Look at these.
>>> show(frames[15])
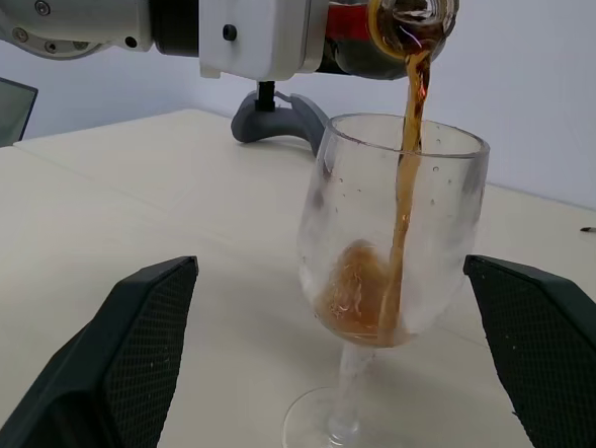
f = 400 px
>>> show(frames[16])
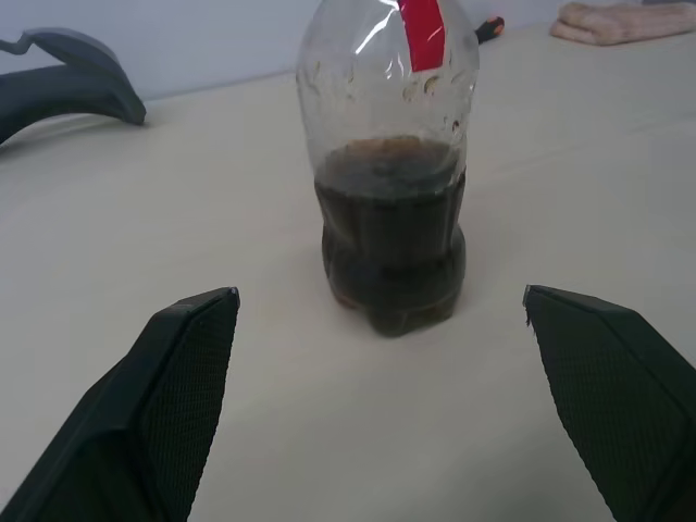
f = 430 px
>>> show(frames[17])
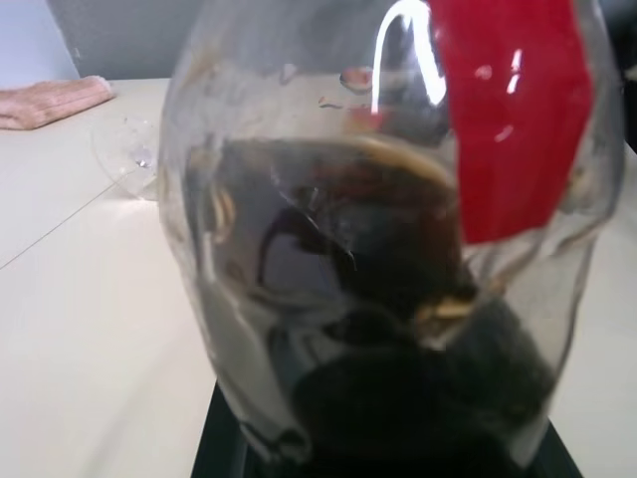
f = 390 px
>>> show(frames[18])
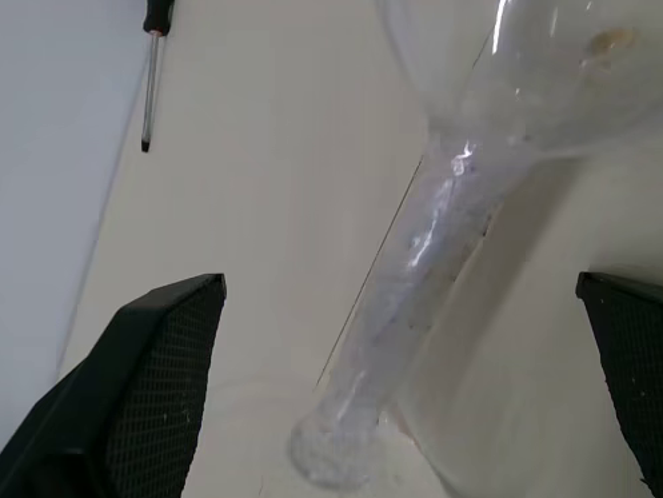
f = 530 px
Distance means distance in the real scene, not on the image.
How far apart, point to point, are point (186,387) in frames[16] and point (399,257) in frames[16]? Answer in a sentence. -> Measured point to point, point (186,387) in frames[16] and point (399,257) in frames[16] are 108 mm apart.
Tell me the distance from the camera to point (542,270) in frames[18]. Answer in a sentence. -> The distance between the lens and point (542,270) in frames[18] is 115 mm.
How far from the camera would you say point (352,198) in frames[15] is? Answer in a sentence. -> Point (352,198) in frames[15] is at a depth of 145 mm.
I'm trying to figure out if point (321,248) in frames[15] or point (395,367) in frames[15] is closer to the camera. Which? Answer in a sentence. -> Of the two, point (321,248) in frames[15] and point (395,367) in frames[15], the one nearest the camera is point (321,248) in frames[15].
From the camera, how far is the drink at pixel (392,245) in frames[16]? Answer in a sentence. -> The depth of the drink at pixel (392,245) in frames[16] is 162 mm.
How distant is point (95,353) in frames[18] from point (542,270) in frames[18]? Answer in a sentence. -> Measured point to point, point (542,270) in frames[18] and point (95,353) in frames[18] are 91 mm apart.
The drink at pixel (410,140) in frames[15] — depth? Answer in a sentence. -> The camera depth at the drink at pixel (410,140) in frames[15] is 154 mm.
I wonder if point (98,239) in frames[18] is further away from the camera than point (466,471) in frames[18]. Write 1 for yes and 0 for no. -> 1
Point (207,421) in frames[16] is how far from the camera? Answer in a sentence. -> Looking through the camera, point (207,421) in frames[16] is about 79 mm away.
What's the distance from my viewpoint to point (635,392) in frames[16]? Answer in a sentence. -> The estimated depth of point (635,392) in frames[16] from the camera is 65 mm.
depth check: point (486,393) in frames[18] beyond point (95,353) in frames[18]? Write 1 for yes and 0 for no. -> 1
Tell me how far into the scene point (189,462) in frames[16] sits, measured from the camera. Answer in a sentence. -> The distance between the lens and point (189,462) in frames[16] is 71 mm.
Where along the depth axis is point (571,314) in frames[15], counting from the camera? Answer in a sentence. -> From the lens, point (571,314) in frames[15] is about 68 mm away.
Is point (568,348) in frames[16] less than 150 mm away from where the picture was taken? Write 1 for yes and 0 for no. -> 1
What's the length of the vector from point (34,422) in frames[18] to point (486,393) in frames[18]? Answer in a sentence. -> The direct distance between point (34,422) in frames[18] and point (486,393) in frames[18] works out to 104 mm.
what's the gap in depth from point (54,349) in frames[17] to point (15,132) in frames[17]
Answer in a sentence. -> With point (54,349) in frames[17] set to zero depth, point (15,132) in frames[17] sits at 328 mm.
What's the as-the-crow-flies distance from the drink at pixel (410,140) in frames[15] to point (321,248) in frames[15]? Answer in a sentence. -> Measured in 3D, the distance from the drink at pixel (410,140) in frames[15] to point (321,248) in frames[15] is 55 mm.
